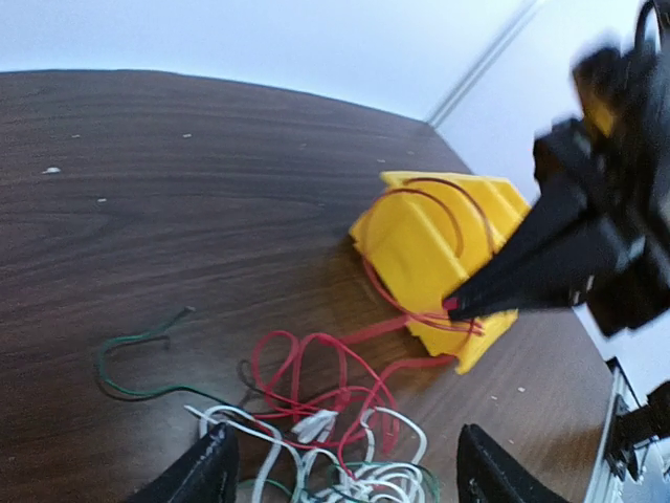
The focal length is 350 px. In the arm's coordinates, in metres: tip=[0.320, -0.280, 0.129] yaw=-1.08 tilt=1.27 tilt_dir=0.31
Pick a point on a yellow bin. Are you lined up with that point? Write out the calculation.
Yellow bin: at (410, 245)
Going straight down, the gripper lands at: (241, 486)
Offset right in the picture ≈ 0.094 m
Offset up in the picture ≈ 0.193 m
Picture right, in the arm's axes = (cos(yaw), sin(yaw)) = (cos(-1.08), sin(-1.08)) = (0.471, -0.882)
Picture up, in the arm's axes = (-sin(yaw), cos(yaw)) = (0.882, 0.471)
Move = offset right × picture right + offset up × picture up = 0.094 × (0.471, -0.882) + 0.193 × (0.882, 0.471) = (0.215, 0.008) m
New position = tip + move = (0.320, -0.280) + (0.215, 0.008) = (0.535, -0.272) m
Distance to move = √(0.215² + 0.008²) = 0.215 m
Lined up (within 0.02 m)? 0.215 ≥ 0.02, so no
